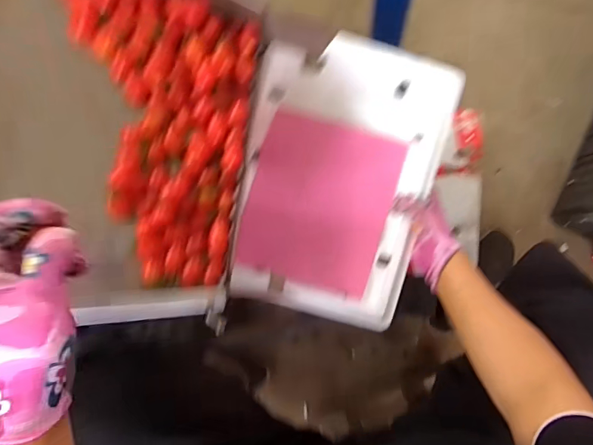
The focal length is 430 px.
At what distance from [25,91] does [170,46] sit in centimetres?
15.3

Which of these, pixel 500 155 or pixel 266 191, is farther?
pixel 500 155

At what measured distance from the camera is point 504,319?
0.421 m

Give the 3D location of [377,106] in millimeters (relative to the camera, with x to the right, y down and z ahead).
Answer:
(119, -162, 602)

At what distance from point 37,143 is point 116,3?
0.570 ft

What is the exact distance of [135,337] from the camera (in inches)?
20.46

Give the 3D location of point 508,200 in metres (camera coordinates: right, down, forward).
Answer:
(0.451, -0.046, 0.846)

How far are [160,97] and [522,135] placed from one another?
2.326 ft

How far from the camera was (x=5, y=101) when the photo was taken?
49.8cm

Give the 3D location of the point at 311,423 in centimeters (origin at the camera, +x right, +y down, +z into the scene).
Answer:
(2.2, 25.7, 54.0)

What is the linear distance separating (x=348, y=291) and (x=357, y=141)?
0.203m

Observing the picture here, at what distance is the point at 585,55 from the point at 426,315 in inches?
27.04

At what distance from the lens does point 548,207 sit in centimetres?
81.4

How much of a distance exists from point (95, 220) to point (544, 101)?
33.22 inches

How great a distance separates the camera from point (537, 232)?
809 millimetres

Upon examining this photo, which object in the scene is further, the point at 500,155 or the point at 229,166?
the point at 500,155

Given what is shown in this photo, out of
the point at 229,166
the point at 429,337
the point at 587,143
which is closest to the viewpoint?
the point at 229,166

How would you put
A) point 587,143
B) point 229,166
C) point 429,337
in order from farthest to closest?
point 587,143, point 429,337, point 229,166

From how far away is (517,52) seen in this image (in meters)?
0.861

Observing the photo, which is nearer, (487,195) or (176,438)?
(176,438)

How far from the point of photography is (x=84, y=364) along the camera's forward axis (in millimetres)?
491

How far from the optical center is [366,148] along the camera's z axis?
1.904 feet

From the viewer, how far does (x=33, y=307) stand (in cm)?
29.1
